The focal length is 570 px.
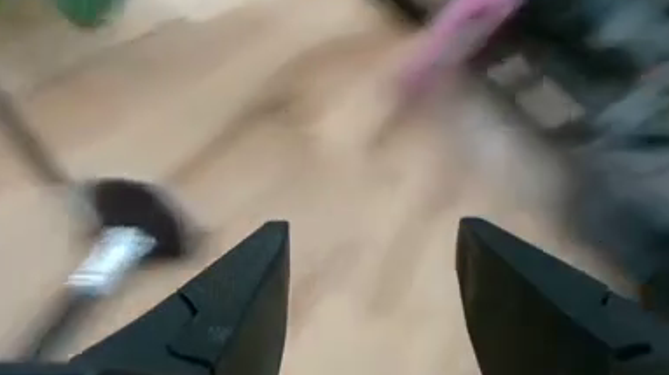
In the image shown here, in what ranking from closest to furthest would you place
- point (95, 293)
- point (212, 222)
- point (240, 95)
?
point (95, 293) → point (212, 222) → point (240, 95)

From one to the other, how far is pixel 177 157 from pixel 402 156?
0.758 ft

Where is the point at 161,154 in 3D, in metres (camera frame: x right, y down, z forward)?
(-0.115, -0.022, 0.372)

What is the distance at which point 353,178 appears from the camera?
0.473m

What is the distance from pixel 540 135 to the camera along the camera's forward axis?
28.71 inches

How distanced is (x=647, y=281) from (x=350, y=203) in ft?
1.245

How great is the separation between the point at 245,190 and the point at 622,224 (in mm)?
423

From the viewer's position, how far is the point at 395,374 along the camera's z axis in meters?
0.379

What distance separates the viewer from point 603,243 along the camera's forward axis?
0.627 meters

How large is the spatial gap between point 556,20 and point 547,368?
2.203ft

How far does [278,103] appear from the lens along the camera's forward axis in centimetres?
47.4

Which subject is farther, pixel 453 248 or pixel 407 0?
pixel 407 0

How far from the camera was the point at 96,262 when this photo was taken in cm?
29.7

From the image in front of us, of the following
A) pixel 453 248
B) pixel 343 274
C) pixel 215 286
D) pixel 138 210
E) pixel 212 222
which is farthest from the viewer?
pixel 453 248

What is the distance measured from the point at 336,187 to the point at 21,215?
230 mm

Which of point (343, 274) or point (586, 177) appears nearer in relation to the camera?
point (343, 274)

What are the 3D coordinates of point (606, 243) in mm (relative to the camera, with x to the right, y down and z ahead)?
(296, 60, 626)

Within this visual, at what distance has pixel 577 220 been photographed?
0.632 metres

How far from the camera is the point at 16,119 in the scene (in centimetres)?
32.4

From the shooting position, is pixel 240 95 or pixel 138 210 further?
pixel 240 95

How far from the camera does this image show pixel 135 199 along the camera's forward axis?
1.074ft

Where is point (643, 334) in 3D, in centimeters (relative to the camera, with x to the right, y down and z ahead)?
(3.5, 1.6, 6.5)

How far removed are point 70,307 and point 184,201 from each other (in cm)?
10.4
